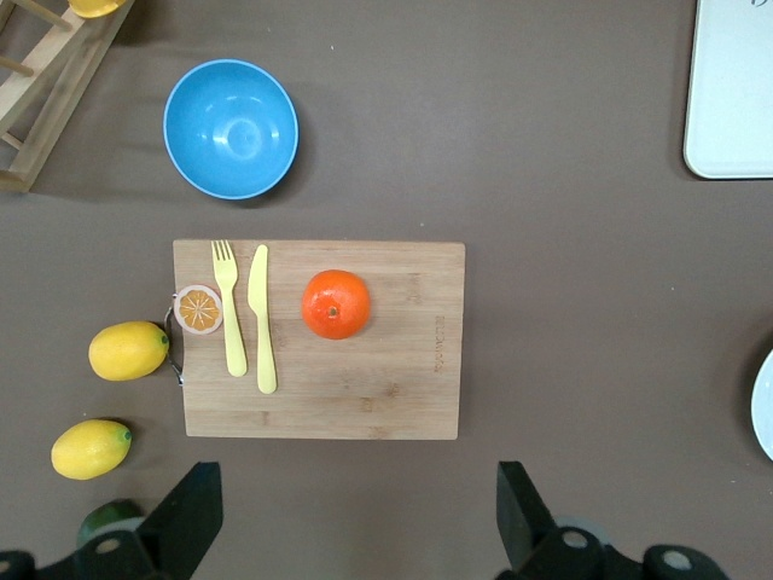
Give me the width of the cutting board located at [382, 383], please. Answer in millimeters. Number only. 321
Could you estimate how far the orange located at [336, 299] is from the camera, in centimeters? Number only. 47.9
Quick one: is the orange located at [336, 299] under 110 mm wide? yes
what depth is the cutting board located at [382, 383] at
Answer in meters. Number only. 0.552
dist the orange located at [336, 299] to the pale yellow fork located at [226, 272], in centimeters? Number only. 13.9
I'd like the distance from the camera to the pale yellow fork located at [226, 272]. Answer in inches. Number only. 20.6
